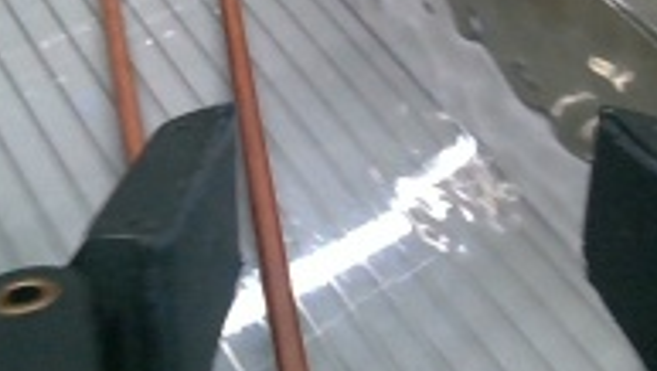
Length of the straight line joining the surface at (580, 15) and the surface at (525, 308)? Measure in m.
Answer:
about 0.077 meters
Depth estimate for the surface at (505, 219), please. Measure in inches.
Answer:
about 8.0 inches
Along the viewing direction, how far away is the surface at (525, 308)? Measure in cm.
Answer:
about 19.3 centimeters
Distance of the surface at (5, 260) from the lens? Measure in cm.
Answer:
about 18.7 centimeters
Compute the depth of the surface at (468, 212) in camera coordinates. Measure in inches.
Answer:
about 8.0 inches
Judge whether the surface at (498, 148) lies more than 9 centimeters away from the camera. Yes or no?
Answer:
yes
